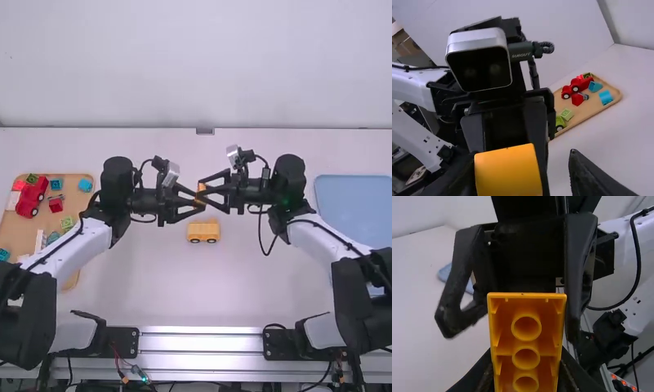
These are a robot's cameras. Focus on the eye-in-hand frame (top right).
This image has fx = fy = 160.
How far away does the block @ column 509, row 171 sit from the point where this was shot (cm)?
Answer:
That's 7.8 centimetres.
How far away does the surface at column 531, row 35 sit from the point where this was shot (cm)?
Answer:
That's 73.5 centimetres.
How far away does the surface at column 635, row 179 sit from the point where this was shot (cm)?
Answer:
That's 30.2 centimetres.
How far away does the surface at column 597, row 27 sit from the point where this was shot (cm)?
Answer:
That's 74.6 centimetres.
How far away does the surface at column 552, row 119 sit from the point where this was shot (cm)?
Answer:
That's 17.7 centimetres.
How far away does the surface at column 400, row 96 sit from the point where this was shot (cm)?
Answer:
That's 26.5 centimetres.
